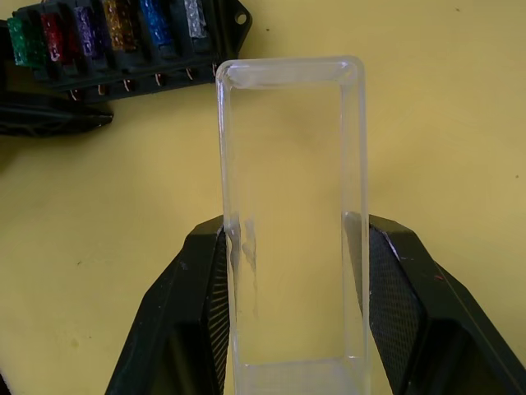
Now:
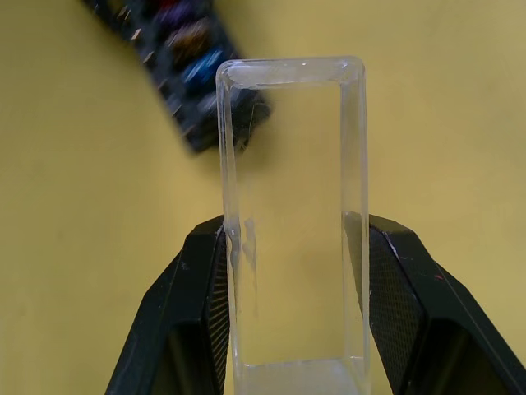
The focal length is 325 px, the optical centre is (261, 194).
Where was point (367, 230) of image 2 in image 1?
on the gripper
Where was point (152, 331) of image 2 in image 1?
on the gripper
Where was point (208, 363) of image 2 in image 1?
on the gripper
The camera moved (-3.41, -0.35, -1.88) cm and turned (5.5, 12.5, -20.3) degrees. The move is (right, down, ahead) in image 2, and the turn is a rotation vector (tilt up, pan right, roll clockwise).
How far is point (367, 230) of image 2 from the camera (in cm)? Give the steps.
Same point in image 1: it moves with the camera, so can't triangulate
Depth by eye ≈ 8.2 cm
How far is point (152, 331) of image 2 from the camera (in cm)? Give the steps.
Same point in image 1: it moves with the camera, so can't triangulate
Depth by eye ≈ 5.8 cm
